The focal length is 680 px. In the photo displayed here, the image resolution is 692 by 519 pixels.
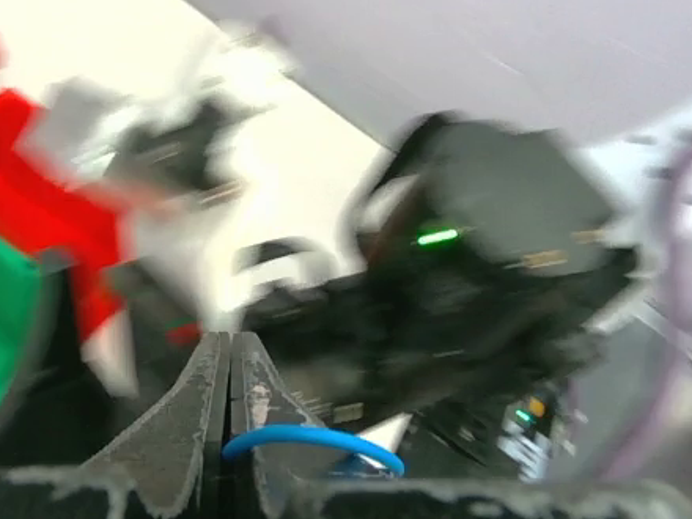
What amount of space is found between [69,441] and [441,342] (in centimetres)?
13.0

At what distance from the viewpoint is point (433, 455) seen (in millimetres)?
601

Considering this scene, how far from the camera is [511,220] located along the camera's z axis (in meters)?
0.187

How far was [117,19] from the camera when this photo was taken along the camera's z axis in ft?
2.425

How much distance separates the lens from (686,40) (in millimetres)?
755

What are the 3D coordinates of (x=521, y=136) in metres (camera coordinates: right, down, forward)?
(0.050, -0.036, 0.210)

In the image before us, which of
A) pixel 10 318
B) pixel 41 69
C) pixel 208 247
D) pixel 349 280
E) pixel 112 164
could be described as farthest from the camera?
pixel 41 69

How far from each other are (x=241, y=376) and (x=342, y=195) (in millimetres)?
647

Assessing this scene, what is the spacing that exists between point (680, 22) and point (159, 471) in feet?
2.654

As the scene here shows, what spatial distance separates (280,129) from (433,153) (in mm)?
592

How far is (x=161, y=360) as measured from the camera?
0.616 ft

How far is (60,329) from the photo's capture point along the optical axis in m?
0.210

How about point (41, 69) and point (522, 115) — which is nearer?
point (41, 69)

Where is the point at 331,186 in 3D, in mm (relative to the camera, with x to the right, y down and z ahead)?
(-19, -80, 749)

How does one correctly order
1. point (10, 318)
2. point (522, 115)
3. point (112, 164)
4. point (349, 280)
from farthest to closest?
point (522, 115)
point (10, 318)
point (349, 280)
point (112, 164)

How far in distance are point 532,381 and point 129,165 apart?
18.7cm

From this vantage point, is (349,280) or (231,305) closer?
(231,305)

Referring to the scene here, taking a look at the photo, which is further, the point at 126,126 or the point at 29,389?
the point at 29,389

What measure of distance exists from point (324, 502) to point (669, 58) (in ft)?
2.755

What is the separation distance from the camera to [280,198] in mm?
697

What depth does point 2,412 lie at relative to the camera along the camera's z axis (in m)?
0.209

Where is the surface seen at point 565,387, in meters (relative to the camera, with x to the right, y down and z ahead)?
(0.220, 0.131, 0.739)

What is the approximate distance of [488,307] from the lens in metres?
0.199
